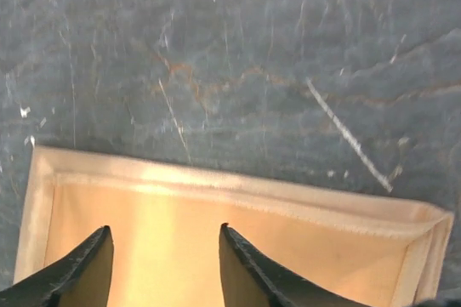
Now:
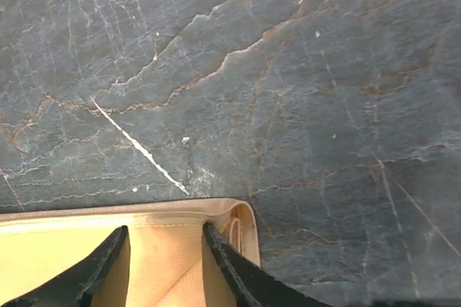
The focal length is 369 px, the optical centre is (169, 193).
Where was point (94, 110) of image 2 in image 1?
[306, 91]
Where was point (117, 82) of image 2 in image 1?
[342, 72]
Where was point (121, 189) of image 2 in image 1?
[314, 170]
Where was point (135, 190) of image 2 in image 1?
[331, 174]
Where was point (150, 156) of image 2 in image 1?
[357, 147]
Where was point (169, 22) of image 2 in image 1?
[420, 30]
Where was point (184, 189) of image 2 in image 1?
[386, 184]
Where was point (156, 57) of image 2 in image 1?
[394, 58]
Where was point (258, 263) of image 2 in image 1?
[448, 266]
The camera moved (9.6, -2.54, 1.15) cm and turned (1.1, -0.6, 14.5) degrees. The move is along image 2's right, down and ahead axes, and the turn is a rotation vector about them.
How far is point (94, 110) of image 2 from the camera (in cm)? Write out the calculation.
In image 1: (306, 91)
Lens distortion: small
With the camera's turn undone = (306, 91) rotated by (-1.1, 0.6, -14.5) degrees = (281, 67)
Disparity in x = 281 - 94 = 187 px
Pixels from centre = 281 - 169 = 112 px
Depth = (focal length * move right - pixels from centre * move ahead) / disparity = (369 * 9.6 - 112 * 1.15) / 187 = (3542.4 - 128.8) / 187 = 3413.6 / 187 = 18.3 cm
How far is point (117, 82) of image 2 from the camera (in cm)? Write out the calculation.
In image 1: (342, 72)
Lens distortion: small
With the camera's turn undone = (342, 72) rotated by (-1.1, 0.6, -14.5) degrees = (311, 39)
Disparity in x = 311 - 117 = 194 px
Pixels from centre = 311 - 169 = 142 px
Depth = (focal length * move right - pixels from centre * move ahead) / disparity = (369 * 9.6 - 142 * 1.15) / 194 = (3542.4 - 163.3) / 194 = 3379.1 / 194 = 17.4 cm
